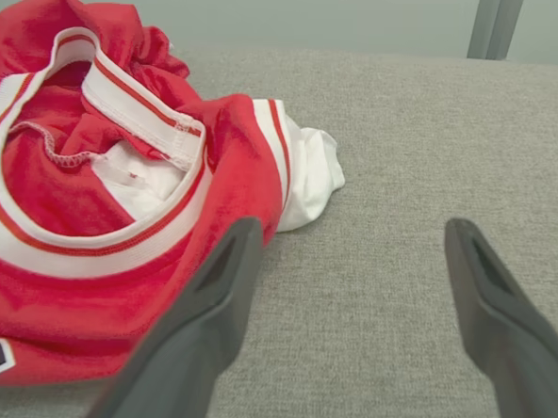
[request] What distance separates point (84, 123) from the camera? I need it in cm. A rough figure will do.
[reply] 22 cm
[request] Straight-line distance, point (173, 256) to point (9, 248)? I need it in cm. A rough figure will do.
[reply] 6 cm
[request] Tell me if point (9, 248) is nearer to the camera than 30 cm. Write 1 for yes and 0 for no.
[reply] 1
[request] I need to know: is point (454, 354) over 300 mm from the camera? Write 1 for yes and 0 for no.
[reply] 0
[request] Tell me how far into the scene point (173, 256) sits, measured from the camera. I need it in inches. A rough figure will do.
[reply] 7 in
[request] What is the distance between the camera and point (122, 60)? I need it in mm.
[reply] 243 mm
